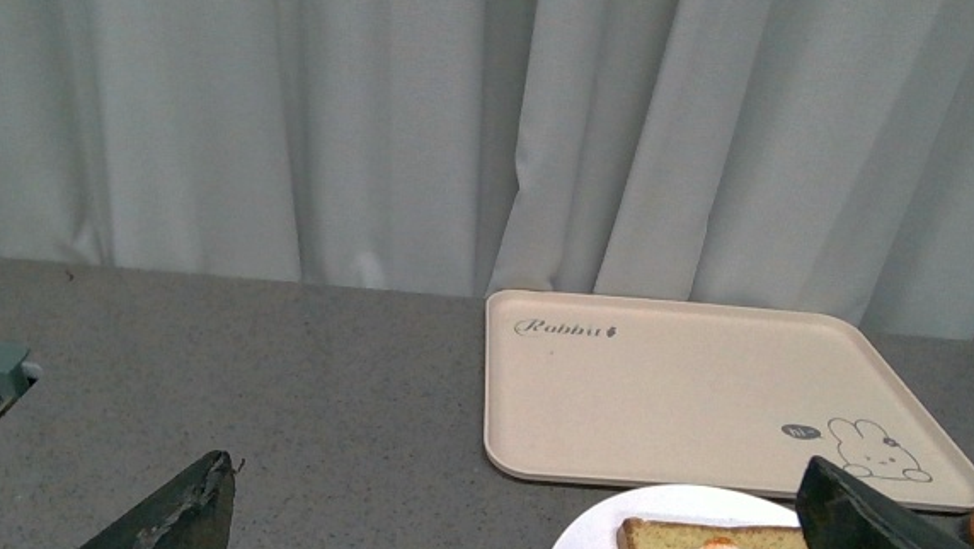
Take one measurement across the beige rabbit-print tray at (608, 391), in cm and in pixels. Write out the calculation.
Physical size ≈ 38.3 cm
Edges: (486, 382), (929, 414)
Apparent size = sqrt((929 - 486)^2 + (414 - 382)^2) = 444 px
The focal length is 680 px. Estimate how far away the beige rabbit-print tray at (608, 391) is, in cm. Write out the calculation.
Distance = focal length * physical size / apparent size = 680 * 38.3 / 444 = 58.7 cm
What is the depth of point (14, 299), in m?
0.658
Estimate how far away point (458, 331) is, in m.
0.654
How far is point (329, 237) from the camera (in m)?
0.687
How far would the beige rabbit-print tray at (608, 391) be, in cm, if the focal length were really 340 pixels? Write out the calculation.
Distance = focal length * physical size / apparent size = 340 * 38.3 / 444 = 29.3 cm
